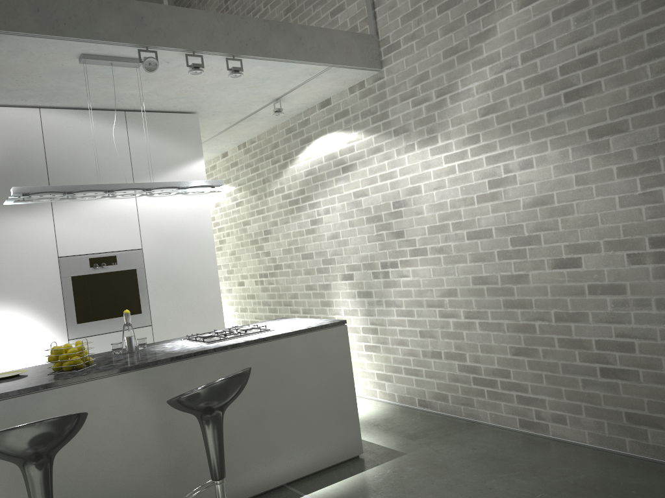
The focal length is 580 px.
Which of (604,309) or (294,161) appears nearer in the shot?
(604,309)

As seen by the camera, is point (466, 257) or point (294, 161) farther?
point (294, 161)

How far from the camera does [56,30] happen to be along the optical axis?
3.53 meters

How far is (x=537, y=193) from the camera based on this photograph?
388 centimetres

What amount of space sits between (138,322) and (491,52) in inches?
145

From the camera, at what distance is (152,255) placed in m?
5.27

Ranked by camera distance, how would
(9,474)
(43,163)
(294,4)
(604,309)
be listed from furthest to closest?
(294,4), (43,163), (604,309), (9,474)

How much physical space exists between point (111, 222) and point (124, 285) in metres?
0.57

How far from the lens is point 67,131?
4930mm

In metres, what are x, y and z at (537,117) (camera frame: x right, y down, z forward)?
(1.36, -0.88, 3.82)

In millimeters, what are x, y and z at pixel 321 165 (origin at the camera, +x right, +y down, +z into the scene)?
(-110, -864, 5916)

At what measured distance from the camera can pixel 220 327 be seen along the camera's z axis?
18.3ft

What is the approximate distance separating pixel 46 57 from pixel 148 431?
2532mm

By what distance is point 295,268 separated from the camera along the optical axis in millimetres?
6556

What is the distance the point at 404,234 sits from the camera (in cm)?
499

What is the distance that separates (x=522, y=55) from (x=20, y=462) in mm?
3702

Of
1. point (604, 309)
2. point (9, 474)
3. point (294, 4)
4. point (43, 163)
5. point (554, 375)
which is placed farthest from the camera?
point (294, 4)

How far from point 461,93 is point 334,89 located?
150 cm

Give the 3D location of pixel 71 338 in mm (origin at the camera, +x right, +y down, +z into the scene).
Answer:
(-2182, 753, 4820)

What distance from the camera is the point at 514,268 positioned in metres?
4.09

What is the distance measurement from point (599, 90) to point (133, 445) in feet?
11.2

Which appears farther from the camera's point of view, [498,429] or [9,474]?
[498,429]

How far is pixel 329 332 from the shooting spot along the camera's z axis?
158 inches
